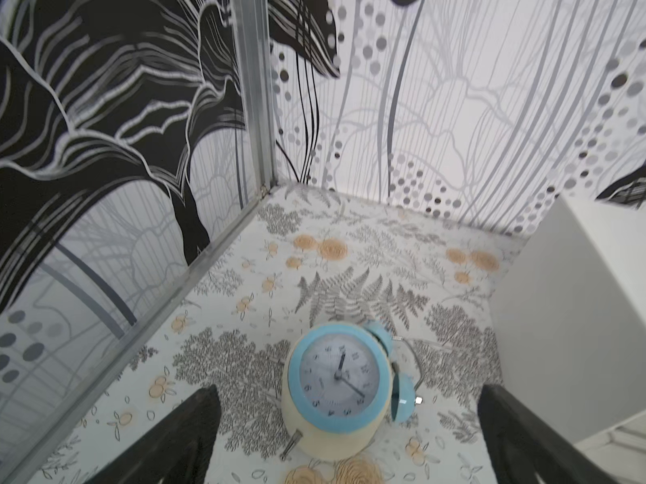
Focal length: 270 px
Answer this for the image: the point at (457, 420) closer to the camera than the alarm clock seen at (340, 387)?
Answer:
nope
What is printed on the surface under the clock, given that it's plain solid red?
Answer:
It isn't plain red; it has a plant and flower print.
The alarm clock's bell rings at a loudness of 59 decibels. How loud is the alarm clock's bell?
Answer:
The alarm clock's bell rings at 59 decibels.
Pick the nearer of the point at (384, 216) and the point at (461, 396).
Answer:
the point at (461, 396)
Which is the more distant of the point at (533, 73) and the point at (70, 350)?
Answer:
the point at (533, 73)
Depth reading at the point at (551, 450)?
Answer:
about 6.0 cm
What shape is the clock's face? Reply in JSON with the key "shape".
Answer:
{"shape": "round"}
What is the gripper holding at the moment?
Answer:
Nothing.
